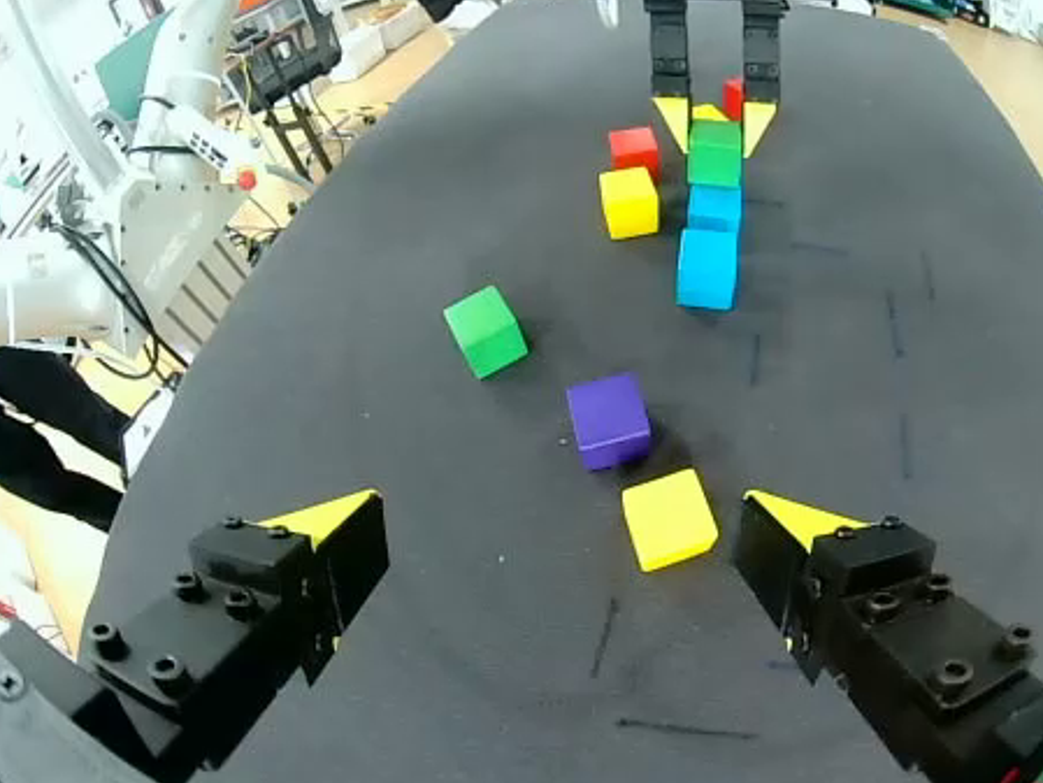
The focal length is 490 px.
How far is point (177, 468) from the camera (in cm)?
23.9
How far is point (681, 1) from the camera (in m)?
0.22
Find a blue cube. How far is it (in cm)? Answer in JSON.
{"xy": [707, 252], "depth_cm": 24.6}
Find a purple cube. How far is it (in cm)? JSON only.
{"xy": [614, 430], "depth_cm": 19.7}
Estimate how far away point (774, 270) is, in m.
0.27
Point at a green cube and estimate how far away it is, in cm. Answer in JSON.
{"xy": [484, 326], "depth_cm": 23.6}
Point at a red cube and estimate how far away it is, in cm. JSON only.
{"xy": [635, 147], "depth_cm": 30.9}
